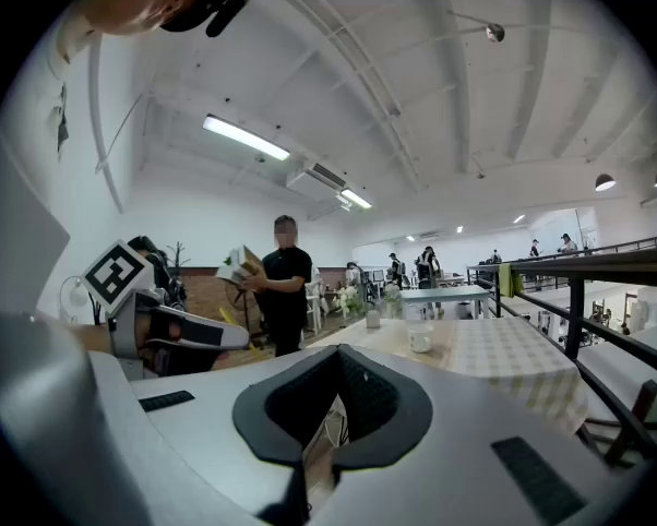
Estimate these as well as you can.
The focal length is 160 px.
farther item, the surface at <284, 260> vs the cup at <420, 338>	surface at <284, 260>
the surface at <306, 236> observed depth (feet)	13.5
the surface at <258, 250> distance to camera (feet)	10.4
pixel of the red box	can't see any red box
